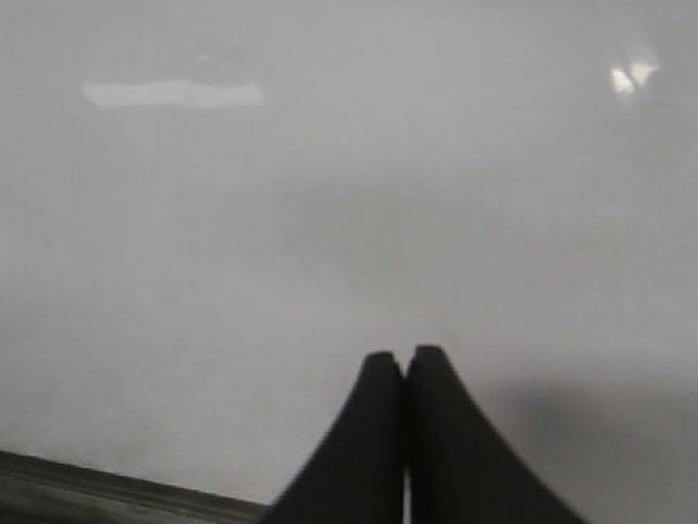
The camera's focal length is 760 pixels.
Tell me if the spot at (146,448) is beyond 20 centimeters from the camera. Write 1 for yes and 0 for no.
1
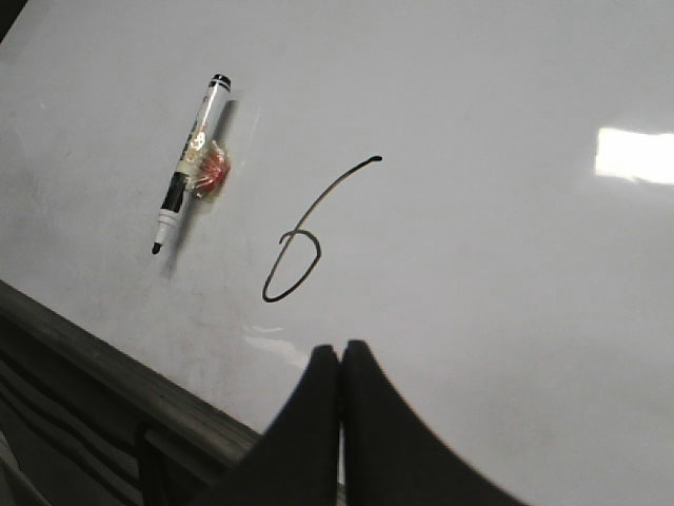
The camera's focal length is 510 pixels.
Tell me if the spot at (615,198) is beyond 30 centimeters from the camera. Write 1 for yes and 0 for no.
0
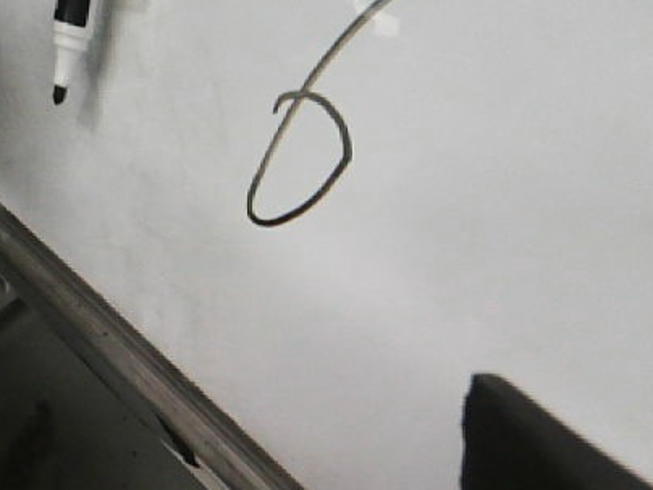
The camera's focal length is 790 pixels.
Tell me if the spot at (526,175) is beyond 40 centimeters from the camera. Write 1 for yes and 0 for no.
0
